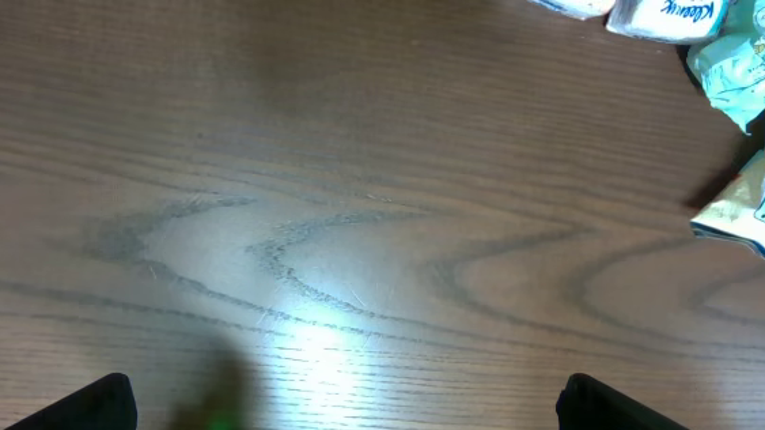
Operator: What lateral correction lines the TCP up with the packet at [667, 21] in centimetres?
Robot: 17.6 centimeters right, more or less.
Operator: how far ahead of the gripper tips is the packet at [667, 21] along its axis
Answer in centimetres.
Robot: That'd be 19.4 centimeters.
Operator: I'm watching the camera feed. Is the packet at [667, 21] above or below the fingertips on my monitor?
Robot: In the frame, the packet at [667, 21] is above the fingertips.
